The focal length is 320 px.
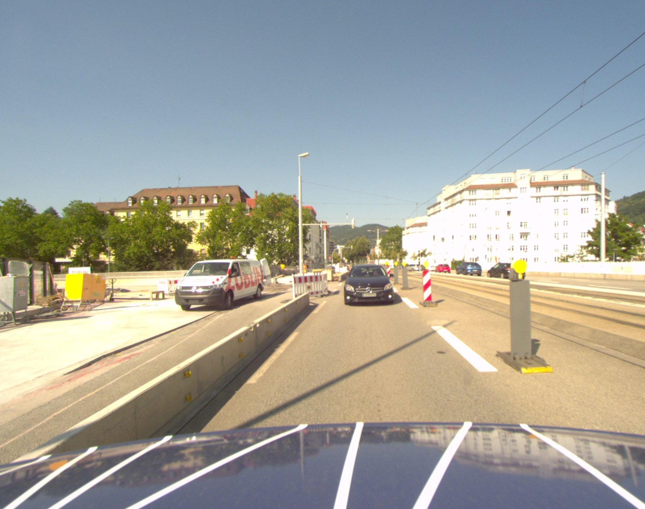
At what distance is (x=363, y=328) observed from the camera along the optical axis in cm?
775

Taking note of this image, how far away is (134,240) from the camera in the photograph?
2670 inches

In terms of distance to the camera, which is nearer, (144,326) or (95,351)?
(95,351)

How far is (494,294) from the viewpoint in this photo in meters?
12.0

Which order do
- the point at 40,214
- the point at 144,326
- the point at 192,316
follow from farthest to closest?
the point at 40,214
the point at 192,316
the point at 144,326

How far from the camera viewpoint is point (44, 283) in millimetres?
16219

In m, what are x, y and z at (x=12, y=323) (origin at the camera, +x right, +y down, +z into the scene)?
(-9.22, 2.10, 10.84)

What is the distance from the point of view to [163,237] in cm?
6661

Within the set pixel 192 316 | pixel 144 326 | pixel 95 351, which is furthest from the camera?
pixel 192 316

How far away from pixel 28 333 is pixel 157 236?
201ft

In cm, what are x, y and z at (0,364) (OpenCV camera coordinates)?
(-599, 209, 678)

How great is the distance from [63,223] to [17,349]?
80.2 metres

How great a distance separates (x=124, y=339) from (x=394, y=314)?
731cm

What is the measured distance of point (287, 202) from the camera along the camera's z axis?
63820 mm

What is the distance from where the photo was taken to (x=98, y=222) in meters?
76.6

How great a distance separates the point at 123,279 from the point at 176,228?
113 feet

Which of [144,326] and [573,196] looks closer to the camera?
[144,326]

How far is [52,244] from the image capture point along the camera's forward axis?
235 feet

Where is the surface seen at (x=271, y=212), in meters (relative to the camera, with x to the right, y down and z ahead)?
(-9.29, -8.08, 63.57)

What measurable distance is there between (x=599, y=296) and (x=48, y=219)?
95160mm

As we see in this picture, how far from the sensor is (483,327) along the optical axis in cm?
716

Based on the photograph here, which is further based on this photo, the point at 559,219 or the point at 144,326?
the point at 559,219

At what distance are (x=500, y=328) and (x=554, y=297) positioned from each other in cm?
578
